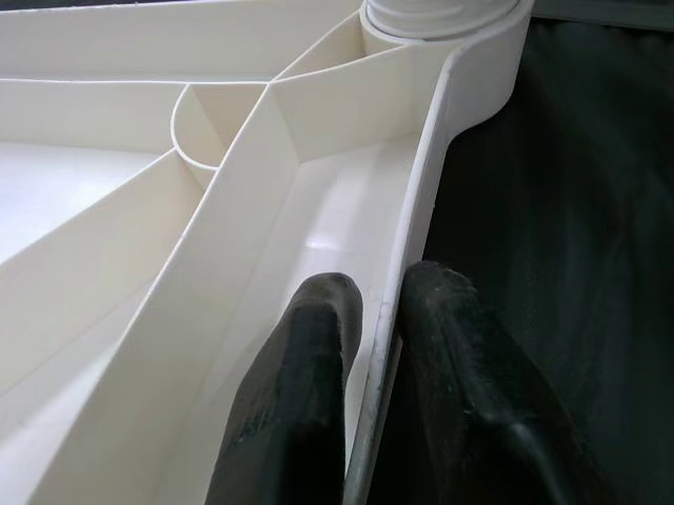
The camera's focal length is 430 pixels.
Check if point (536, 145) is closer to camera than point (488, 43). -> No.
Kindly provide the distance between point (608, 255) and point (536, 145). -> 0.058 m.
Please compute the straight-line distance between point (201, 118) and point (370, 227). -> 0.088 m.
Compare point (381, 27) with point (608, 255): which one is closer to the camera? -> Point (608, 255).
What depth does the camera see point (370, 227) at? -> 0.158 m.
